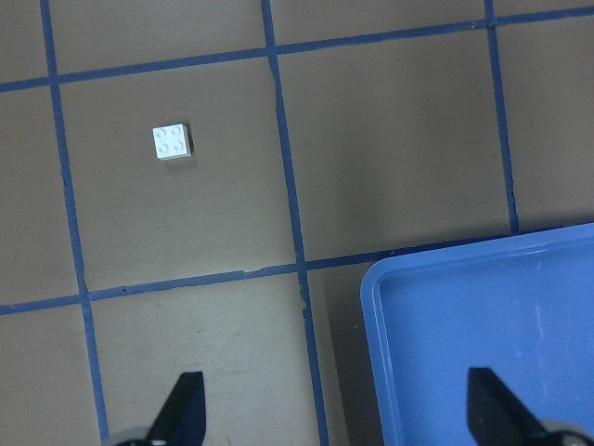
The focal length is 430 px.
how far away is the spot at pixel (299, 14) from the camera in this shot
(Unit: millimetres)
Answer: 471 mm
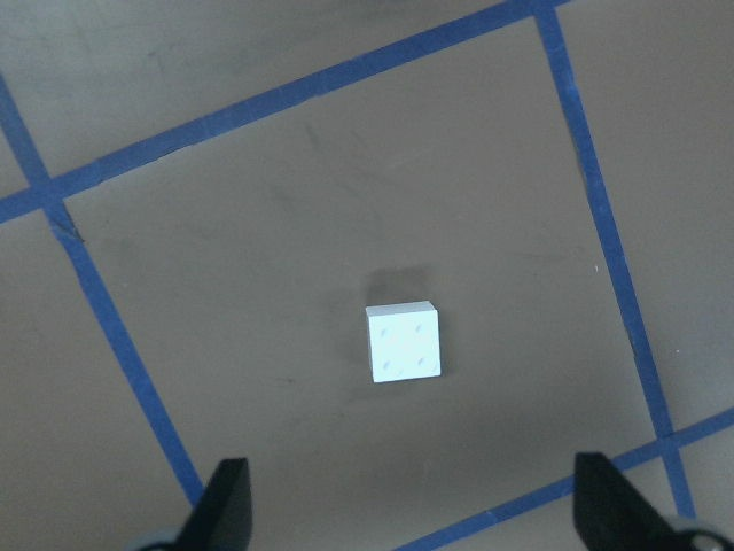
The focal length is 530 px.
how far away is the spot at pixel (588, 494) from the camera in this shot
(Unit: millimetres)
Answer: 135 mm
